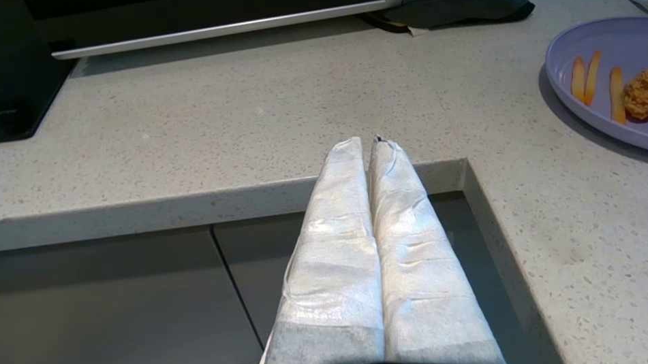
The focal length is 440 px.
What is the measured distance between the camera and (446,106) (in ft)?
1.24

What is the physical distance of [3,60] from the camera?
52.4 centimetres

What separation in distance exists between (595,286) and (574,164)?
98 millimetres

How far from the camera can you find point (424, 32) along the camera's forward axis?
467mm

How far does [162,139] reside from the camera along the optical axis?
0.39m

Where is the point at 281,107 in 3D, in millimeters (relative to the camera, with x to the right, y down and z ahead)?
(-39, -69, 404)

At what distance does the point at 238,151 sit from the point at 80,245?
0.545ft

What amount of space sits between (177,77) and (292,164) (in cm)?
19.3

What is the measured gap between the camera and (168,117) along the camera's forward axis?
0.41m

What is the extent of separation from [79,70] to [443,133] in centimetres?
40.4

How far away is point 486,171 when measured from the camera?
1.059ft

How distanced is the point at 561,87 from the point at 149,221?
346 mm

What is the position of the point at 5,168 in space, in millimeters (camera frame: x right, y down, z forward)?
(-285, -12, 389)

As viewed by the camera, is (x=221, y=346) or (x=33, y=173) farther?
(x=221, y=346)

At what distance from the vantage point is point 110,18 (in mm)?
445

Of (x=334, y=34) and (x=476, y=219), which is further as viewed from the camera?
(x=334, y=34)

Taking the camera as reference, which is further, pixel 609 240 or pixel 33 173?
pixel 33 173

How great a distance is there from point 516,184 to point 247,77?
0.27 metres

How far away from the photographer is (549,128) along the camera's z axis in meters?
0.35

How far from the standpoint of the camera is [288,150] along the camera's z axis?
0.36 m

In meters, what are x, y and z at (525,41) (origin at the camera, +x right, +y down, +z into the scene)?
(0.198, -0.139, 0.431)

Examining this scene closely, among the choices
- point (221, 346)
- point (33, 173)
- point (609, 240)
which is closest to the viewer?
point (609, 240)

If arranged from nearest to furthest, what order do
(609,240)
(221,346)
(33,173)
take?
(609,240) → (33,173) → (221,346)
